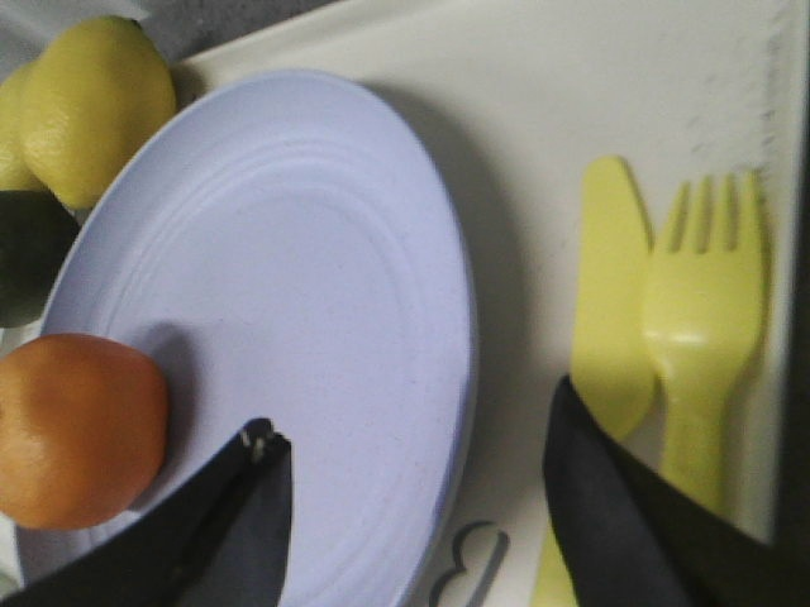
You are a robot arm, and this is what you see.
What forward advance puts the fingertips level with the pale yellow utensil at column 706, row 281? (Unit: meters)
Approximately 0.04 meters

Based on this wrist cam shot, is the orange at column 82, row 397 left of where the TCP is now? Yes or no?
Yes

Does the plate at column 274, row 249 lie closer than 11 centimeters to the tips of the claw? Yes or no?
No

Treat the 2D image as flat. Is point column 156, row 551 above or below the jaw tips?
Below

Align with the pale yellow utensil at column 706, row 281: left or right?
Right

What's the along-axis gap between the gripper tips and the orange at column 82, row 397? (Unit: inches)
Approximately 3 inches

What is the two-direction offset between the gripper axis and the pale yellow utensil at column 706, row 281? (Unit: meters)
Right by 0.07 meters; up by 0.02 meters

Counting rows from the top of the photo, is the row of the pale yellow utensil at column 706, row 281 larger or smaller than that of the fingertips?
Smaller

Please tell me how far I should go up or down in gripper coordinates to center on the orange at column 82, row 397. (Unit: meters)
Down by 0.04 meters

